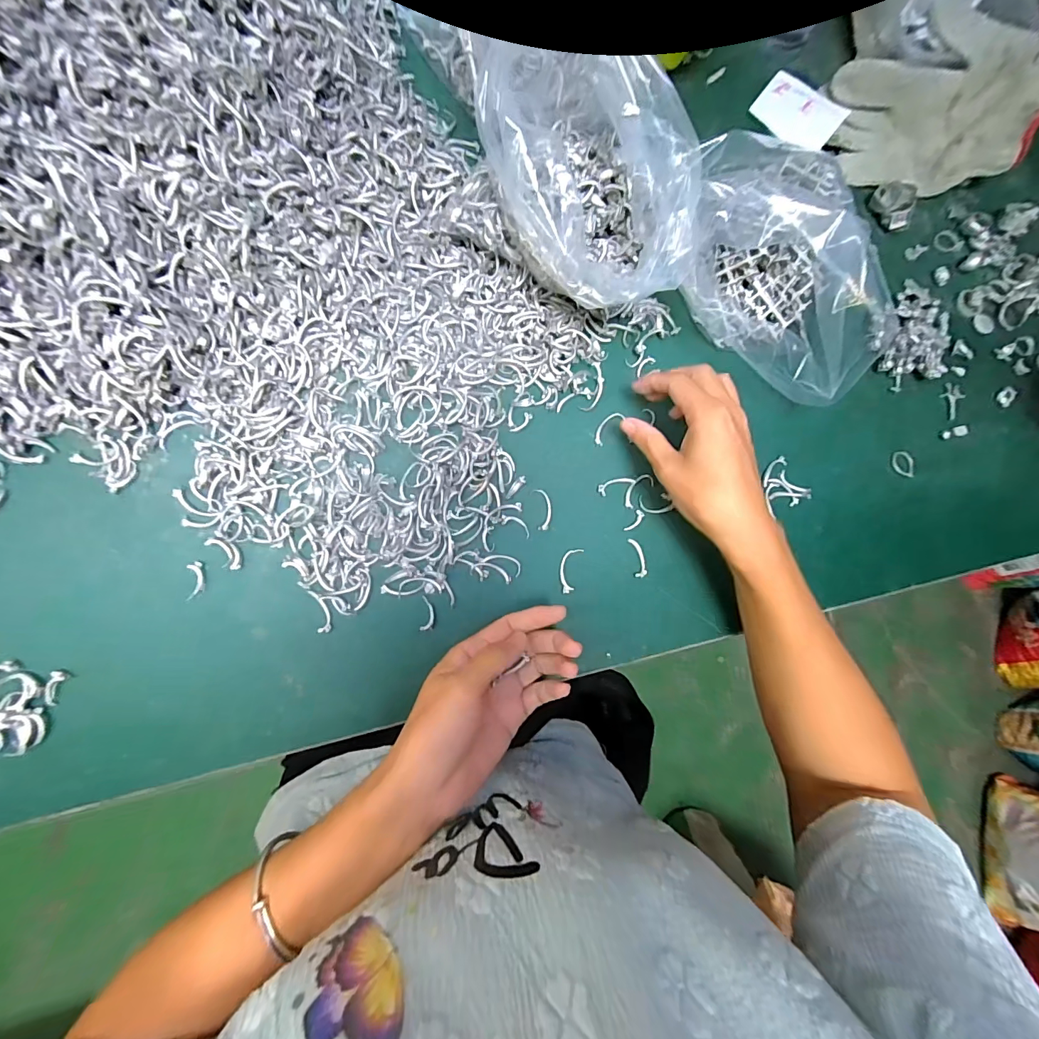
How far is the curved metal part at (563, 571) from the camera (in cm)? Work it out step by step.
Edge pixels: (573, 549), (563, 594)
Real span ≈ 3.5 cm
Apparent span = √((573 − 563)² + (594 − 549)²) = 46 px
Focal length ≈ 440 px
Depth = focal length × real span / apparent span = 440 × 3.5 / 46 = 33.5 cm
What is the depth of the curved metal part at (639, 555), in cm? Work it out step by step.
Edge pixels: (633, 538), (641, 578)
Real span ≈ 3.1 cm
Apparent span = √((641 − 633)² + (578 − 538)²) = 41 px
Depth = focal length × real span / apparent span = 440 × 3.1 / 41 = 33.3 cm
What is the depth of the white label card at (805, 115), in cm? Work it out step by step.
Edge pixels: (760, 93), (832, 136)
Real span ≈ 7.8 cm
Apparent span = √((832 − 760)² + (136 − 93)²) = 84 px
Depth = focal length × real span / apparent span = 440 × 7.8 / 84 = 40.9 cm
